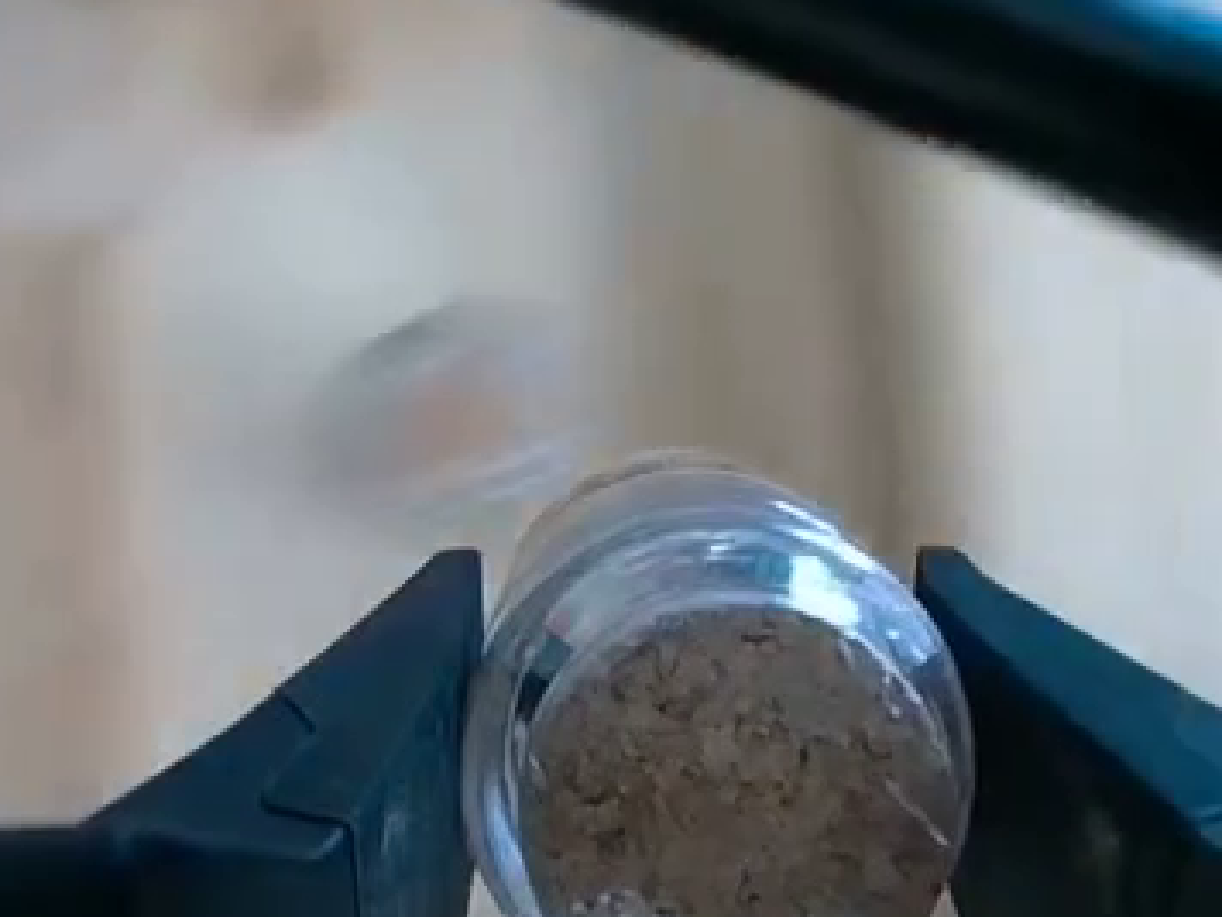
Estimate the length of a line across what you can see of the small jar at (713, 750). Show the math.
True size ≈ 3.5 cm
Edges: (484, 663), (962, 845)
Size in the image = √((962 − 484)² + (845 − 663)²) = 511 px
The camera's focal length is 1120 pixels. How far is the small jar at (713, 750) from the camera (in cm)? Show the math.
Depth = focal length × true size / size in the image = 1120 × 3.5 / 511 = 7.7 cm
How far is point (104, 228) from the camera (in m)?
0.24
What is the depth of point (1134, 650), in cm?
22.5
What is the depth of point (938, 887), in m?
0.07
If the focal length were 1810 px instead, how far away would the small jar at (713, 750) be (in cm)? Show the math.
Depth = focal length × true size / size in the image = 1810 × 3.5 / 511 = 12.4 cm
